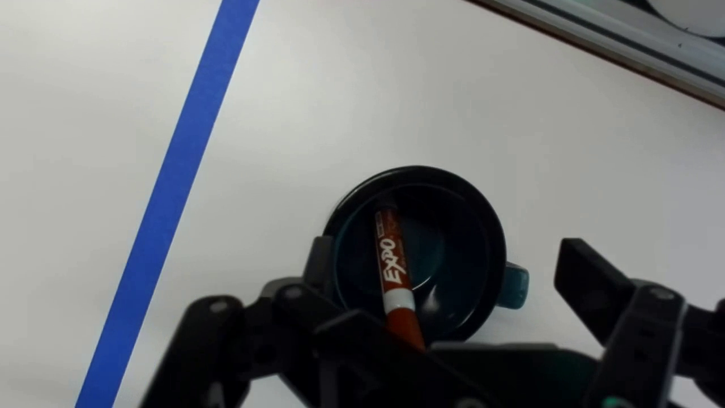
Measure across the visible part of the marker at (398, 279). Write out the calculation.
Physical size: about 1.6 cm
Opposite edges: (381, 283), (409, 278)
Size in the image = sqrt((409 - 381)^2 + (283 - 278)^2) = 28 px
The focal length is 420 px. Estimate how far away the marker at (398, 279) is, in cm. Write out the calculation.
Distance = focal length * physical size / size in the image = 420 * 1.6 / 28 = 24.0 cm
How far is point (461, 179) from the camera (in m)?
0.226
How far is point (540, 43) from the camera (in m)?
0.314
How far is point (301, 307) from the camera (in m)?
0.109
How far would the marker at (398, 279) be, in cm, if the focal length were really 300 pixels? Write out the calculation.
Distance = focal length * physical size / size in the image = 300 * 1.6 / 28 = 17.1 cm
